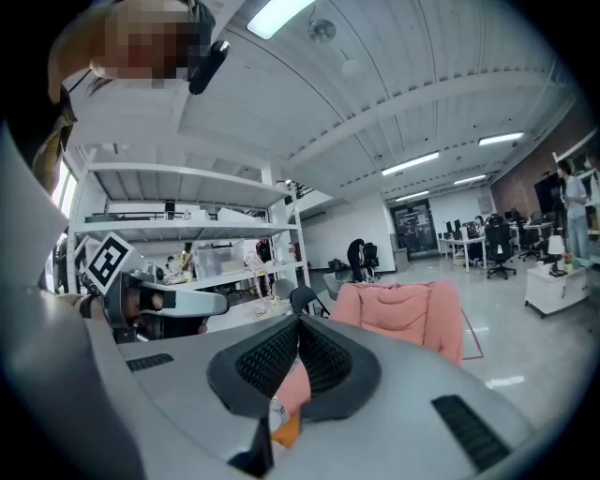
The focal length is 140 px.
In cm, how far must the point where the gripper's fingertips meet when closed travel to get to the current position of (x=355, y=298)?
79.6

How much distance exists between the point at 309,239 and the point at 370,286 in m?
4.95

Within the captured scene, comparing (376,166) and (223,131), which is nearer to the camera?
(223,131)

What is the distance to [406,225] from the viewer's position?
4.80m

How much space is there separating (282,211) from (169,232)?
1.47 m

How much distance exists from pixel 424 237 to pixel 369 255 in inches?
107.36

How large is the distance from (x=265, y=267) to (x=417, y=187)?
557.6cm

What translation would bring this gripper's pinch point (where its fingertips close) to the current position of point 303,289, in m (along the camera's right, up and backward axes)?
(0.042, -0.396, -1.278)

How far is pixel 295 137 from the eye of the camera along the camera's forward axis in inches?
75.18

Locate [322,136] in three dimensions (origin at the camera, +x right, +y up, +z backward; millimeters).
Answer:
(352, 1715, -1903)

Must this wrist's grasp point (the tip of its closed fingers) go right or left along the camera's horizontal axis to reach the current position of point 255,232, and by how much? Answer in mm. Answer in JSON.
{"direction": "left", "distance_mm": 466}

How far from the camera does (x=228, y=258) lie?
43.69 inches

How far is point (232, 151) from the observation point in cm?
164.4

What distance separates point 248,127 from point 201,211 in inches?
58.72

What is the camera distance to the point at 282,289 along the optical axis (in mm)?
1564

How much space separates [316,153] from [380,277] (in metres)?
3.79

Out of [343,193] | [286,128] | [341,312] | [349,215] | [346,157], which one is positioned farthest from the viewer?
[349,215]

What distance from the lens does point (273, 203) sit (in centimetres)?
188.5

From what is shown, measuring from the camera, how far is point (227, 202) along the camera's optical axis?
1.55 metres

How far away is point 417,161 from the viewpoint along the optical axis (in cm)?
200.6

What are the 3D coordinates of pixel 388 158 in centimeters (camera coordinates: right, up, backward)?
(199.8, 193.3, -258.7)

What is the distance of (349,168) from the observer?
9.722 feet

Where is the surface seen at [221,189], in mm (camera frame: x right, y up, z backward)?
(-771, 543, -1243)

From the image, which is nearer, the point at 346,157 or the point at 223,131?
the point at 223,131

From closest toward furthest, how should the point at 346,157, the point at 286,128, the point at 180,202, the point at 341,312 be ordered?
the point at 341,312 < the point at 180,202 < the point at 286,128 < the point at 346,157

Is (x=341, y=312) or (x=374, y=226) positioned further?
(x=374, y=226)

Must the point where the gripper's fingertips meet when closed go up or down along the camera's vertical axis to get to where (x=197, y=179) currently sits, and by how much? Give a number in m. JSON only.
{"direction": "up", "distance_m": 0.598}
